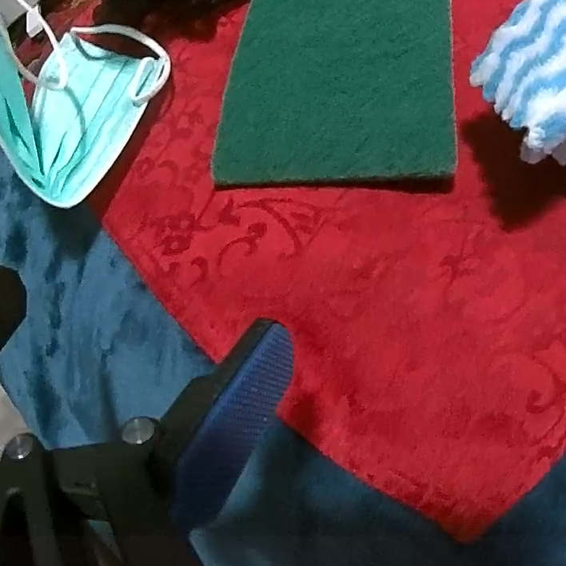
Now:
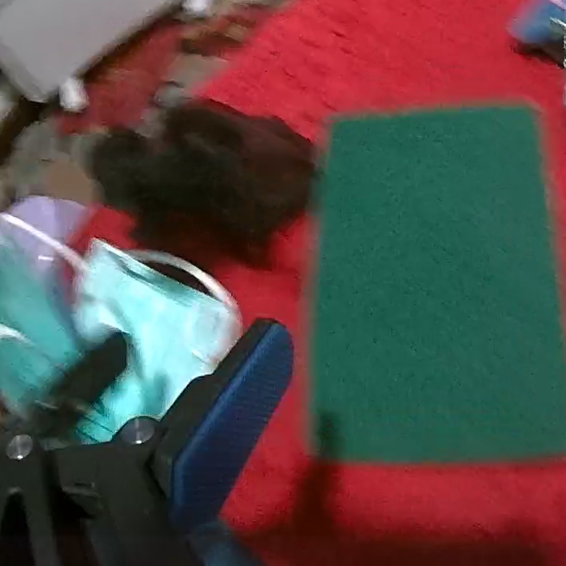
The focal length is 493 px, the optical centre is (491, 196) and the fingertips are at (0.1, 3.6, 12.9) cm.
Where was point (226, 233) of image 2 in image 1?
[177, 12]
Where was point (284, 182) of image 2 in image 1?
out of view
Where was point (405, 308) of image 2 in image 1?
[314, 65]
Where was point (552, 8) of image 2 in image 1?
out of view
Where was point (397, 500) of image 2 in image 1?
[283, 211]
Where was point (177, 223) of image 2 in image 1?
[137, 6]
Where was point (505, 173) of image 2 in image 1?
out of view
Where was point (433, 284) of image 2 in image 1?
[340, 49]
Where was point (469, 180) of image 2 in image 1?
out of view
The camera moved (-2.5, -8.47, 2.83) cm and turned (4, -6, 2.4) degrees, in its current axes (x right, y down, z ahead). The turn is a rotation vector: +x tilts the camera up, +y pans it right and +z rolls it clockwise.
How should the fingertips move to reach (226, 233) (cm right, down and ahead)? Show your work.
Same point in image 1: (177, 12)
Lens distortion: too large to triangulate
Estimated depth ≈ 19.6 cm
Right of the camera ≈ -11.8 cm
Down from the camera ≈ 1.7 cm
Offset = (right, down, depth) − fingertips = (-11.8, 1.7, 19.6) − (0.1, 3.6, 12.9) = (-11.9, -1.9, 6.7) cm
Between the fingers? no
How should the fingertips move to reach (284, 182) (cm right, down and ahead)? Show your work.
Same point in image 1: out of view, so can't triangulate
Estimated depth ≈ 18.6 cm
Right of the camera ≈ -8.3 cm
Down from the camera ≈ -0.5 cm
Offset = (right, down, depth) − fingertips = (-8.3, -0.5, 18.6) − (0.1, 3.6, 12.9) = (-8.4, -4.1, 5.7) cm
Between the fingers? no
